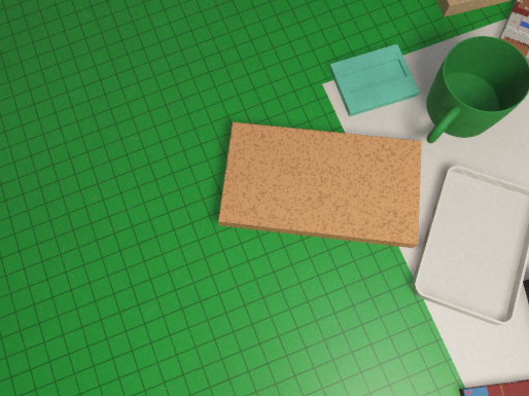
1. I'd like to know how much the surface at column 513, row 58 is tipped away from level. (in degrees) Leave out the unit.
89
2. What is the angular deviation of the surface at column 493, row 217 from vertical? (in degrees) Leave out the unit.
90
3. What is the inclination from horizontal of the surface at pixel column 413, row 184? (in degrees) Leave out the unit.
0
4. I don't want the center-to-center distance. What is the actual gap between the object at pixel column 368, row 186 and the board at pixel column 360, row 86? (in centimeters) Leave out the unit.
3.0
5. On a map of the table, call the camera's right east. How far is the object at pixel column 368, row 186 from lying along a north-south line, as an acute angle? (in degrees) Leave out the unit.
85
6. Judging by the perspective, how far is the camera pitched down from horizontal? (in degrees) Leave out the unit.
73
